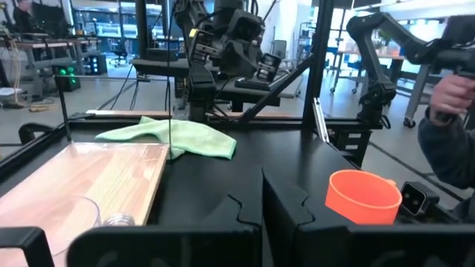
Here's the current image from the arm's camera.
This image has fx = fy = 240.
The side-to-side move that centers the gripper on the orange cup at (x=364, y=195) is 0.168 m right.
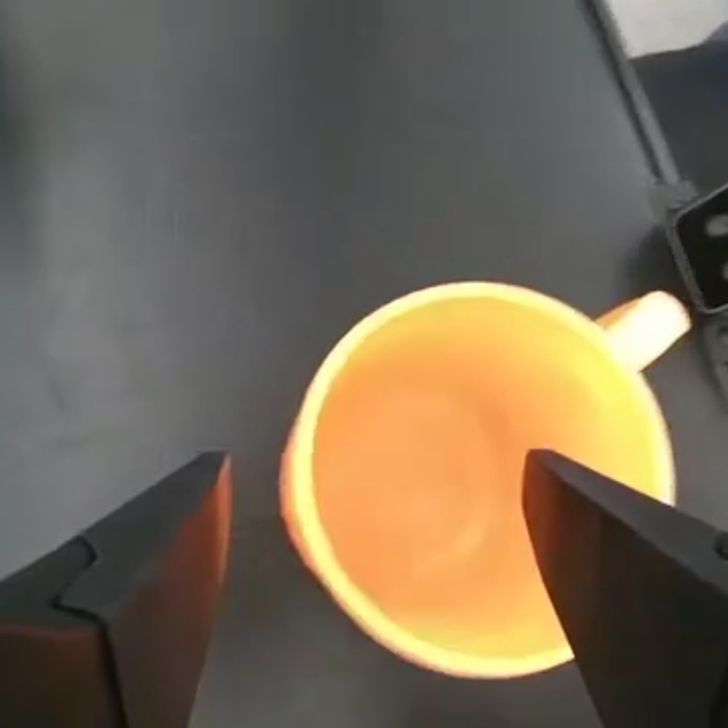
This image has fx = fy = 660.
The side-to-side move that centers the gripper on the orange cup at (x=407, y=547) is 0.017 m right.
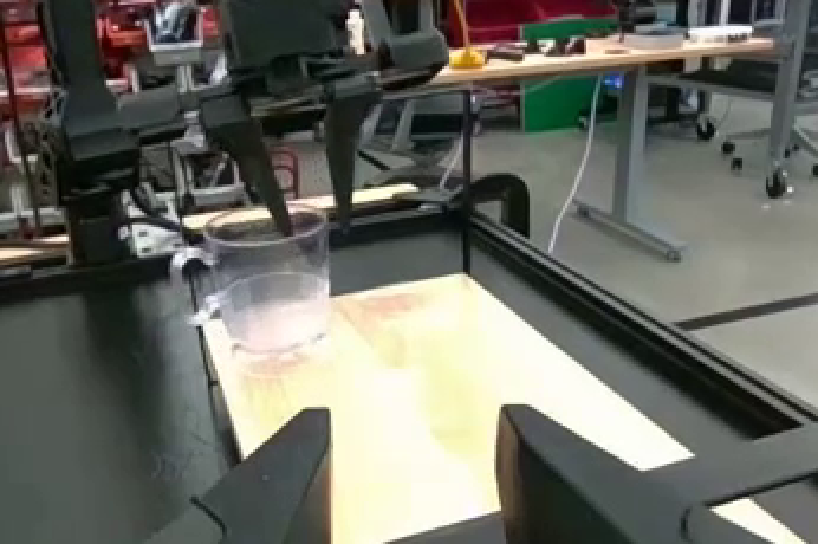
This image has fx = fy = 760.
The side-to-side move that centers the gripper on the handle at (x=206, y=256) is 0.089 m left.
